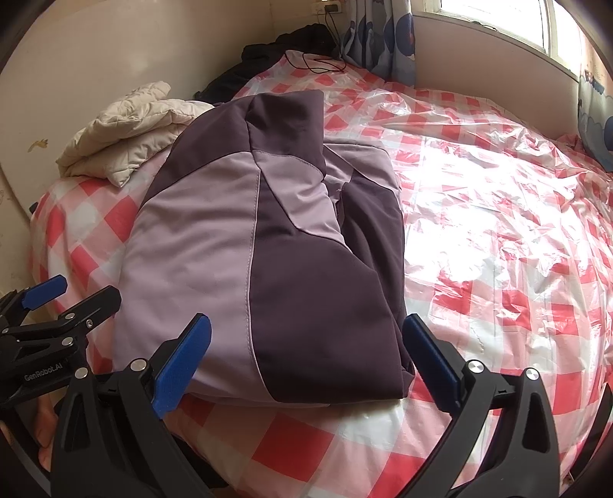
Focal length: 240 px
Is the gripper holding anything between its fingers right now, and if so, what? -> Nothing, its fingers are open
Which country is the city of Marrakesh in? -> Morocco
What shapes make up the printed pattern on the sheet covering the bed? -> The sheet is printed with a checked pattern of small squares.
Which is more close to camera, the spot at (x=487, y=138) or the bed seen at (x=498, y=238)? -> bed seen at (x=498, y=238)
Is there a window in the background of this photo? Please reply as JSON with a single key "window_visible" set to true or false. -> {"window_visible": true}
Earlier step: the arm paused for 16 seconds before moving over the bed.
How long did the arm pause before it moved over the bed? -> The arm paused for 16 seconds.
